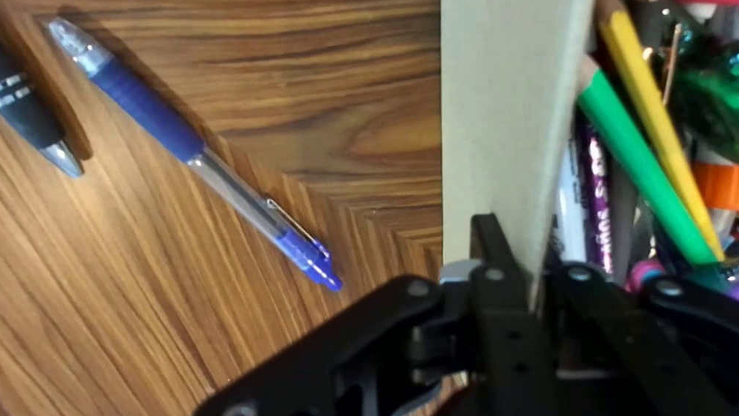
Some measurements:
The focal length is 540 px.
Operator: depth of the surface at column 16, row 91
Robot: Approx. 17.2 cm
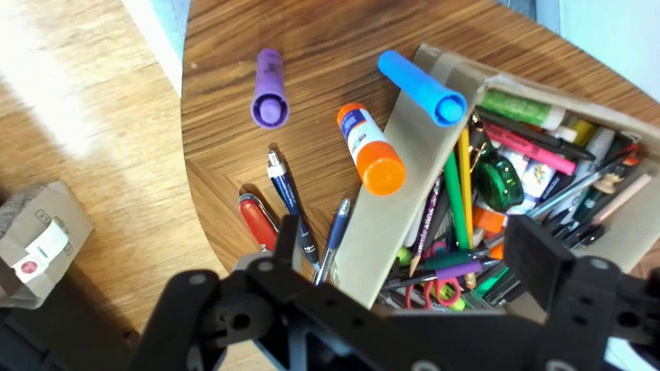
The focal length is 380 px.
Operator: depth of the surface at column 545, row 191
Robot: Approx. 30.0 cm
